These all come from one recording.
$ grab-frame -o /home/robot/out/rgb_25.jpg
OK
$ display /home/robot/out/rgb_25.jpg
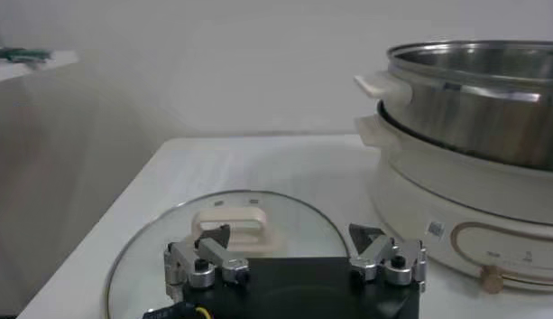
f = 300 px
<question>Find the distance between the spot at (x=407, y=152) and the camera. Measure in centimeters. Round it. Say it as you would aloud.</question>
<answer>thirty-three centimetres</answer>
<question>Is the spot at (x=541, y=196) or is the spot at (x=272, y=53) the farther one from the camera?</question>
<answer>the spot at (x=272, y=53)</answer>
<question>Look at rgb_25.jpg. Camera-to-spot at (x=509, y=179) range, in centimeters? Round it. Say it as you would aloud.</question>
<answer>twenty-six centimetres</answer>
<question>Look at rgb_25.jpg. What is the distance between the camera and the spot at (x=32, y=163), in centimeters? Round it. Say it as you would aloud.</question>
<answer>seventy-six centimetres</answer>
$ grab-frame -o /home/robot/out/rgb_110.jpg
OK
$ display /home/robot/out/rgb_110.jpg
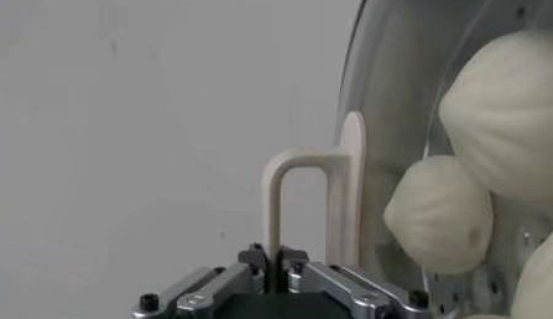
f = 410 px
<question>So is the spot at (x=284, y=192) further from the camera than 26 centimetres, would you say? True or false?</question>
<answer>true</answer>
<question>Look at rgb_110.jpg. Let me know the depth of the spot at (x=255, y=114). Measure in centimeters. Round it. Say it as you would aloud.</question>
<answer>fifty centimetres</answer>
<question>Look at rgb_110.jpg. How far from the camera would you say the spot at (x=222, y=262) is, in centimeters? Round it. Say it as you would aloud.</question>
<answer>fifty-one centimetres</answer>
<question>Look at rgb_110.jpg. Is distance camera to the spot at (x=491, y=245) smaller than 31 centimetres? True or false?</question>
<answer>true</answer>
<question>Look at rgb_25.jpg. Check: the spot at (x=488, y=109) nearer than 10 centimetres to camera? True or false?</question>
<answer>false</answer>
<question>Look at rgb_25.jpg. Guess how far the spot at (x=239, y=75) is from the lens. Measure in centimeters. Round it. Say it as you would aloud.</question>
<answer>sixty-five centimetres</answer>
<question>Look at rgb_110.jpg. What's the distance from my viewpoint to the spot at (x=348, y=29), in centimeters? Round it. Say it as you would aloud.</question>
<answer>forty-nine centimetres</answer>
